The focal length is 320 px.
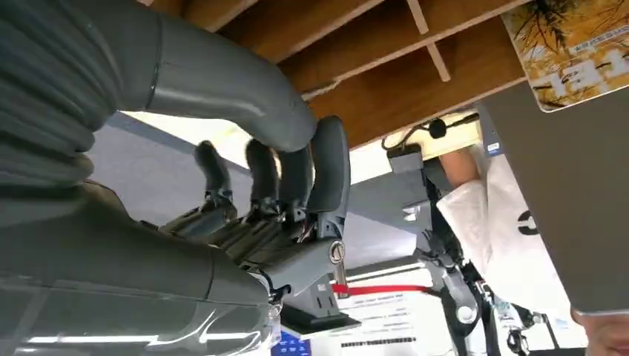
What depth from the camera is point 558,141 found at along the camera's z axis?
10.27 inches

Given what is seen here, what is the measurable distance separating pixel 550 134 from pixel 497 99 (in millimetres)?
67

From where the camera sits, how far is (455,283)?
172.6 centimetres

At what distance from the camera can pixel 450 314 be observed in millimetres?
1776

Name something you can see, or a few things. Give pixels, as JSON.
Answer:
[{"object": "yellow-and-black printed card", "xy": [574, 45]}, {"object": "wooden dividers", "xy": [368, 64]}]

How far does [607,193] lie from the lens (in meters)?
0.225

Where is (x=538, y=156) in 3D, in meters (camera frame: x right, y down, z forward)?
(0.186, -0.020, 0.264)

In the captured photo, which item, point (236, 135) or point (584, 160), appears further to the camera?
point (236, 135)

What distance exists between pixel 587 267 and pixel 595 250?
0.044ft

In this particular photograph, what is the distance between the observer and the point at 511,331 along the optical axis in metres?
3.816

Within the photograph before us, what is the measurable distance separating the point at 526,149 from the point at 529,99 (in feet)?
0.184

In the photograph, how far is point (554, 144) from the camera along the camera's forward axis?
261mm

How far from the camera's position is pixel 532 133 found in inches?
10.90

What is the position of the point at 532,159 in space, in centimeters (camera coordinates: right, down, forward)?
(18.2, -1.8, 26.6)

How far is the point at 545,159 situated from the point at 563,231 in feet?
0.205

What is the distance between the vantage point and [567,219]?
0.755 ft

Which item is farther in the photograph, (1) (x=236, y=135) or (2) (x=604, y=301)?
(1) (x=236, y=135)
